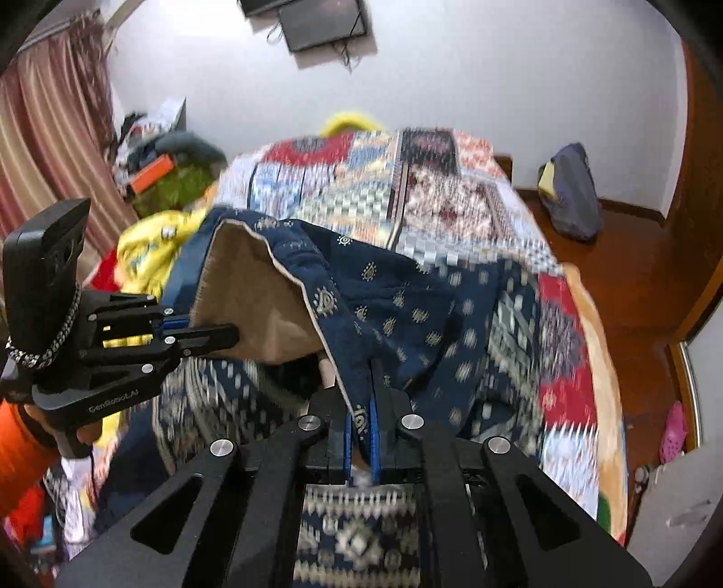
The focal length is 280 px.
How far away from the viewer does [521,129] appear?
1005 millimetres

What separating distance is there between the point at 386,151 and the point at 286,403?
55.0 centimetres

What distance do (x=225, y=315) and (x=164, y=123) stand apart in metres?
1.804

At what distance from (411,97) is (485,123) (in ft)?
1.252

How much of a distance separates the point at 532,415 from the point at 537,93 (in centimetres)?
144.2

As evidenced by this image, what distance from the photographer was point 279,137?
1353 millimetres

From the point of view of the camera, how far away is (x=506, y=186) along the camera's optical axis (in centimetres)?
52.9

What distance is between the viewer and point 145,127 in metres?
1.105

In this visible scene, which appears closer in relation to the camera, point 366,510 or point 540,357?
point 366,510

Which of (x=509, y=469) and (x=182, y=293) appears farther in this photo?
(x=182, y=293)

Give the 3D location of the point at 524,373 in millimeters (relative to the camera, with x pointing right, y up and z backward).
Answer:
(142, -62, -193)

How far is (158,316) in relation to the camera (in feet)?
0.520

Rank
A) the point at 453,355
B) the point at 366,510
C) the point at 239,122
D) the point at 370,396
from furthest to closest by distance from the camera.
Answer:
the point at 239,122, the point at 453,355, the point at 366,510, the point at 370,396

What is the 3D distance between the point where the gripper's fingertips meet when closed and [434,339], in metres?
0.106

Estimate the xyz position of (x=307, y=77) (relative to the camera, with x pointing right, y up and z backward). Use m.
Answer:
(-0.226, 1.103, -1.057)

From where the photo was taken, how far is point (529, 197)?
1246 mm

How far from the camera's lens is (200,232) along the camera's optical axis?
561 mm

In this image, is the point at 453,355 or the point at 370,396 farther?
the point at 453,355

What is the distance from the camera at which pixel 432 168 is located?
53.9cm

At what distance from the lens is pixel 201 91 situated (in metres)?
1.137

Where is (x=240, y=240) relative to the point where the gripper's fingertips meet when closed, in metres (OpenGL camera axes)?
(-0.065, 0.069, -0.019)

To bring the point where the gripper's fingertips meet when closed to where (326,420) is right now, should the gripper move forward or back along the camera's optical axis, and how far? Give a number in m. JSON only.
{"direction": "back", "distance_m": 0.045}

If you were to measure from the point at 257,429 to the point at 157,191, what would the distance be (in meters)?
1.607

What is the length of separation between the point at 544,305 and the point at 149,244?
2.439 ft

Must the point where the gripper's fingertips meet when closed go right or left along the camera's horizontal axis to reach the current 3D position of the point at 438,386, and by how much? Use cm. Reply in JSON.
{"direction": "right", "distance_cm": 6.5}

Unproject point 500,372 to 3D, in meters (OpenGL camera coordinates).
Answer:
(0.122, -0.060, -0.202)

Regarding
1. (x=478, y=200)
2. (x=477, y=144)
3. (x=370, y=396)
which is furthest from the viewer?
(x=477, y=144)
